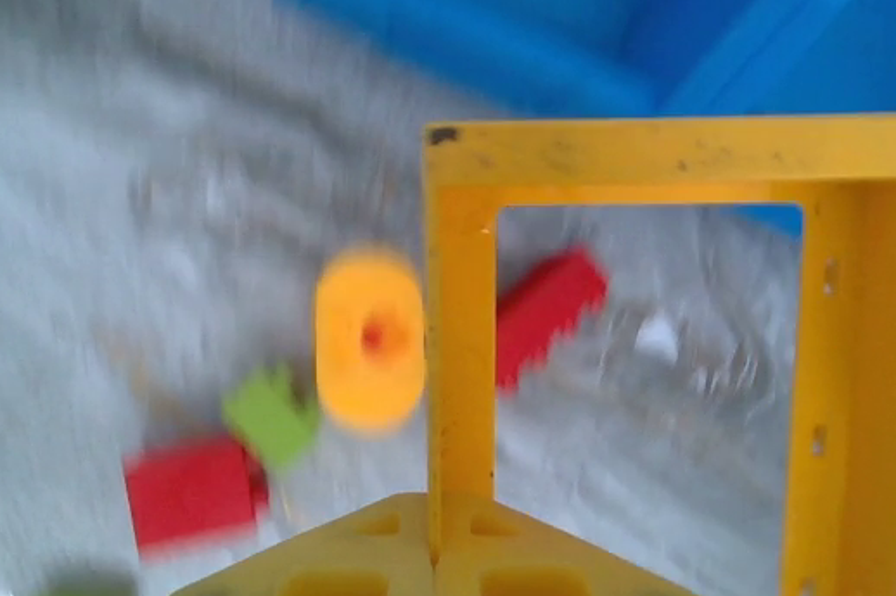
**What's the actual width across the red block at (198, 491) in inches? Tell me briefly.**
About 1.7 inches.

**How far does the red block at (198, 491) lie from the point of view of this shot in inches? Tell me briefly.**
Approximately 8.8 inches.

